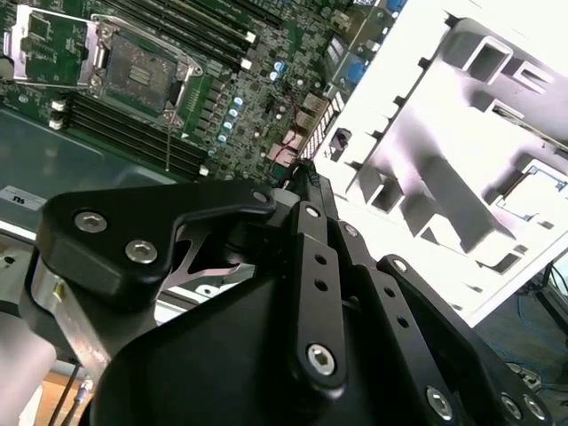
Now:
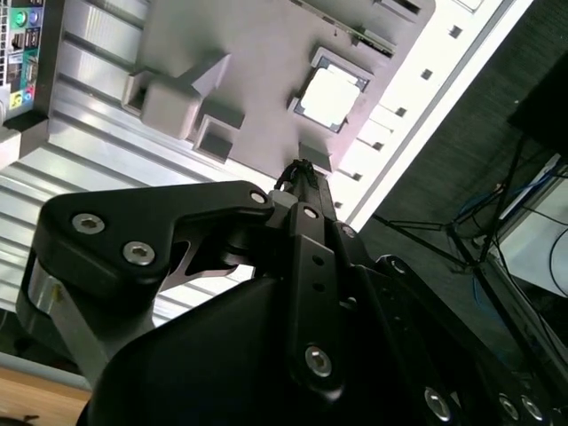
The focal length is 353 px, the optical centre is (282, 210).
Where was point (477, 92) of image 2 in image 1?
hidden
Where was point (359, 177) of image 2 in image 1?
[526, 249]
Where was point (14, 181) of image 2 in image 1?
hidden
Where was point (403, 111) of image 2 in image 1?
out of view
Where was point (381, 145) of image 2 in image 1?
[551, 226]
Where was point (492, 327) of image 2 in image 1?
[533, 341]
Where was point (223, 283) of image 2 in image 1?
hidden
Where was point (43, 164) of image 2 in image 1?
hidden
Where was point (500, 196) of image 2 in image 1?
hidden
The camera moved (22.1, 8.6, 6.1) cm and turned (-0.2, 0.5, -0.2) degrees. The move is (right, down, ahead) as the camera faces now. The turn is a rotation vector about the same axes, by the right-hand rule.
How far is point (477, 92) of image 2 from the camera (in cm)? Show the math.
Same point in image 1: hidden, so can't triangulate
Depth ≈ 112.6 cm
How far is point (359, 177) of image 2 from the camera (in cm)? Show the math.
Same point in image 1: (526, 249)
Lens distortion: small
With the camera's turn undone = (526, 249) rotated by (0.2, -0.5, 0.2) degrees = (521, 248)
Disparity in x = 521 - 359 = 162 px
Pixels from centre = 521 - 282 = 239 px
Depth = (focal length × move right - pixels from centre × move ahead) / disparity = (353 × 22.1 - 239 × 6.1) / 162 = (7801.3 - 1457.9) / 162 = 6343.4 / 162 = 39.2 cm
